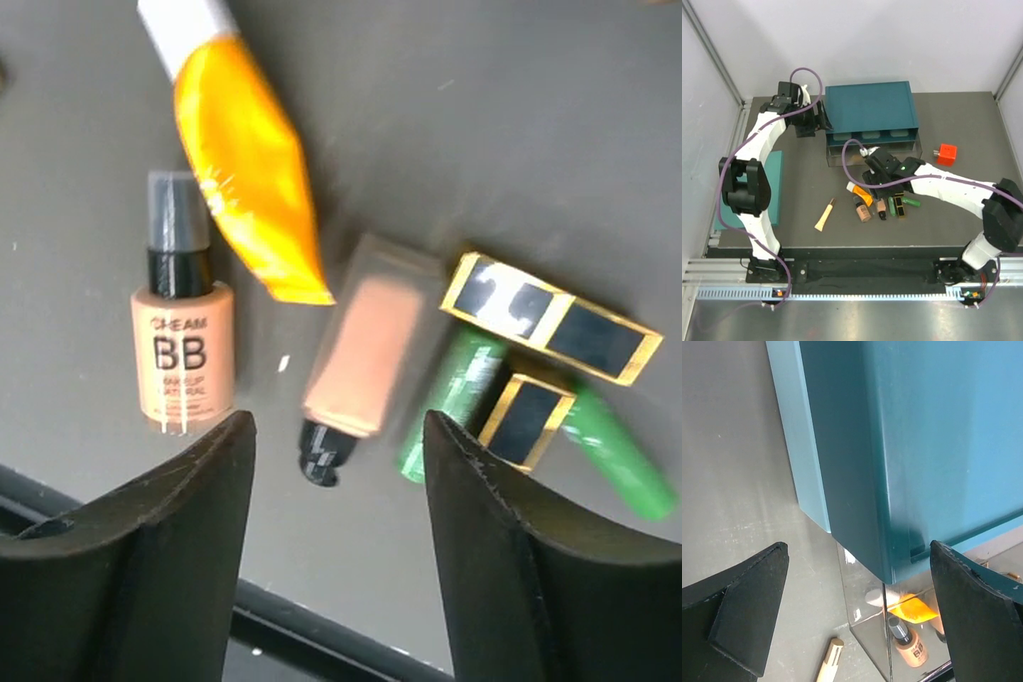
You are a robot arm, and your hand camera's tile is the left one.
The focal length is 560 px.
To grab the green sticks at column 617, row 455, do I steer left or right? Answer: right
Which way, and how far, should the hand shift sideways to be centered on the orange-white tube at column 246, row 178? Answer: 1.2 inches to the left
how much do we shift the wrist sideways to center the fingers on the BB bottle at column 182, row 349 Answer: 2.2 inches to the left
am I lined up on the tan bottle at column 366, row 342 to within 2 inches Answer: yes
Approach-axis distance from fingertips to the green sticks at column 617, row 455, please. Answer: approximately 1.1 inches
